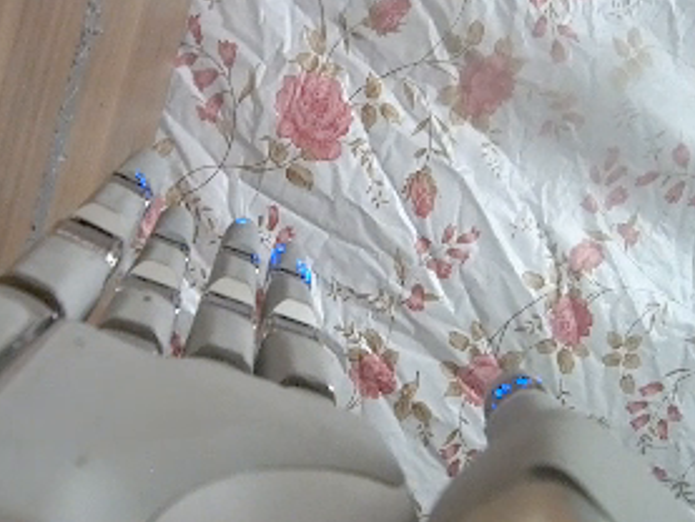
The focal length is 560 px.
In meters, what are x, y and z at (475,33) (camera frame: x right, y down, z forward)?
(0.122, -0.207, 0.557)

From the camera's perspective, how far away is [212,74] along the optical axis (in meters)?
0.518

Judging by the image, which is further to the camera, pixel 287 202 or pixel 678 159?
pixel 678 159

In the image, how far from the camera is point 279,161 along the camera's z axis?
1.766ft

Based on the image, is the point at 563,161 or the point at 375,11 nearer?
the point at 375,11

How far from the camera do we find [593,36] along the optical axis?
576mm

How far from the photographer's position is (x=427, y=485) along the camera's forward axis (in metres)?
0.609

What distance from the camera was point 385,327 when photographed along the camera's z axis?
577mm

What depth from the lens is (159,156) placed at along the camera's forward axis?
0.514 metres

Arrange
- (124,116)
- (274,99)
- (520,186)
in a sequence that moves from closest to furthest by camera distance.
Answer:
(124,116), (274,99), (520,186)

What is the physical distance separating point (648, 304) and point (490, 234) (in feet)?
0.605

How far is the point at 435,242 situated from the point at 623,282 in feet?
0.671

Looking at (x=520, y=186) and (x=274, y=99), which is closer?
(x=274, y=99)

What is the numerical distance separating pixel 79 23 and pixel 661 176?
0.577 m

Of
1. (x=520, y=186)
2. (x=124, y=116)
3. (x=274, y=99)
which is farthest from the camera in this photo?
(x=520, y=186)

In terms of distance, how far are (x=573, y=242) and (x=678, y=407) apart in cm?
20.2

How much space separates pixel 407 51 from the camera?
21.78 inches

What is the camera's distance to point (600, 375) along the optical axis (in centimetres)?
62.2

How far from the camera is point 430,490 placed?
2.005ft

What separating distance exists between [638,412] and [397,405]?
0.256 metres

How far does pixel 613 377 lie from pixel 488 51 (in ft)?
1.104

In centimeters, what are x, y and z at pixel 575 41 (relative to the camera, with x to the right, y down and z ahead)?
(22.1, -20.2, 57.3)

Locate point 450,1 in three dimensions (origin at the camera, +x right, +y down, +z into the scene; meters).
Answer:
(0.097, -0.234, 0.547)
